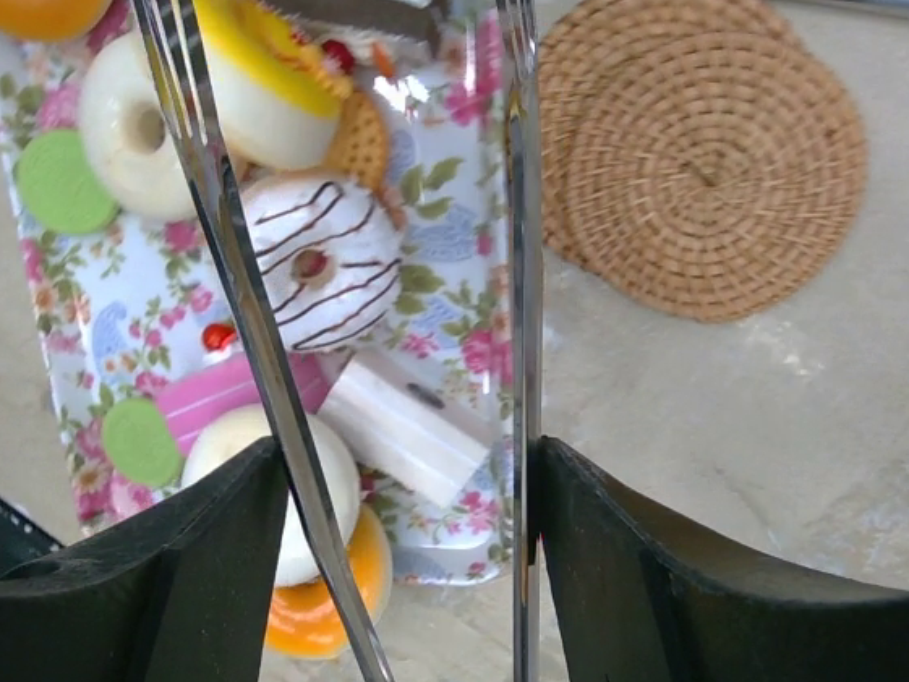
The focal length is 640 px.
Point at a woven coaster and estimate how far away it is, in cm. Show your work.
Location: (716, 177)
Endpoints: (596, 97), (834, 248)
Apparent span = √((834 − 596)² + (248 − 97)²) = 282 px
Actual span ≈ 9.8 cm
Depth = focal length × actual span ÷ apparent span = 640 × 9.8 ÷ 282 = 22.2 cm
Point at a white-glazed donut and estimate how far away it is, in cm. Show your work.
Location: (324, 237)
Endpoints: (305, 174), (356, 338)
Apparent span = √((356 − 305)² + (338 − 174)²) = 172 px
Actual span ≈ 6.1 cm
Depth = focal length × actual span ÷ apparent span = 640 × 6.1 ÷ 172 = 22.7 cm
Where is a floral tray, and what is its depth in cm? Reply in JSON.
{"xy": [130, 294], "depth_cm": 28.9}
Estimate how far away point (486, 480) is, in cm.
27.6
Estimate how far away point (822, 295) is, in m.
0.235
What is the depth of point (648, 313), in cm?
24.9
